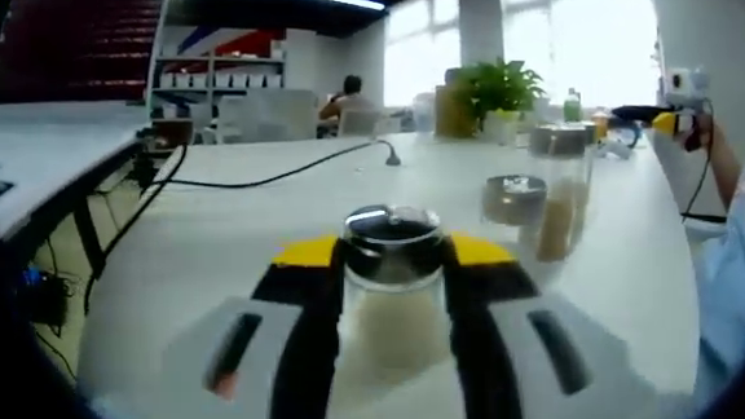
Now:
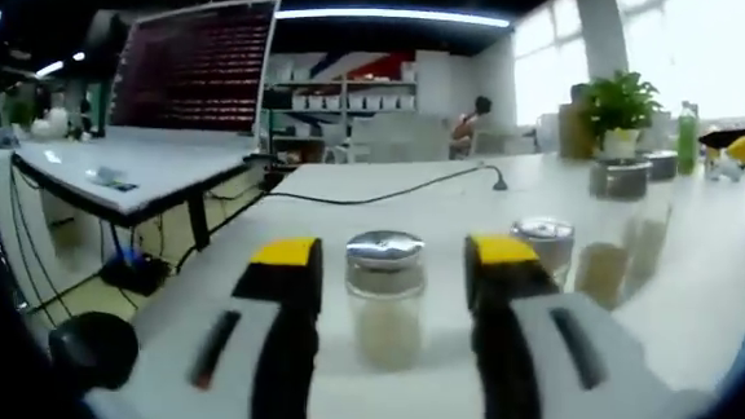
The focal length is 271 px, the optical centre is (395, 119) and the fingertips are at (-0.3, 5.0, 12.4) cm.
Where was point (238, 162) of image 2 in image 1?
[132, 139]
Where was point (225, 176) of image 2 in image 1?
[121, 159]
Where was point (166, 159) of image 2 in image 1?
[53, 142]
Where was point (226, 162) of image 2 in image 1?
[120, 140]
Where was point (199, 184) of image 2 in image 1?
[95, 170]
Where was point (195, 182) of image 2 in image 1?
[91, 168]
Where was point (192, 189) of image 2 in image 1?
[87, 179]
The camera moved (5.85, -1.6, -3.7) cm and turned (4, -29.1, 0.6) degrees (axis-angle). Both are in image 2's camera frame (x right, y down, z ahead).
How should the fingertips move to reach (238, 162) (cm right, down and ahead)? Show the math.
Match in image 1: (132, 139)
Lens distortion: too large to triangulate
Depth by eye ≈ 26.0 cm
Right of the camera ≈ -17.4 cm
Down from the camera ≈ 4.7 cm
From the fingertips = (right, down, depth) - fingertips = (-17.4, 4.7, 26.0) - (-0.3, 5.0, 12.4) = (-17.1, -0.3, 13.6) cm
Between the fingers? no
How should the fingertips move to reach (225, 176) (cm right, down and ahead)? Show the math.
Match in image 1: (121, 159)
Lens distortion: too large to triangulate
Depth by eye ≈ 23.0 cm
Right of the camera ≈ -17.2 cm
Down from the camera ≈ 5.8 cm
From the fingertips = (right, down, depth) - fingertips = (-17.2, 5.8, 23.0) - (-0.3, 5.0, 12.4) = (-16.9, 0.8, 10.6) cm
Between the fingers? no
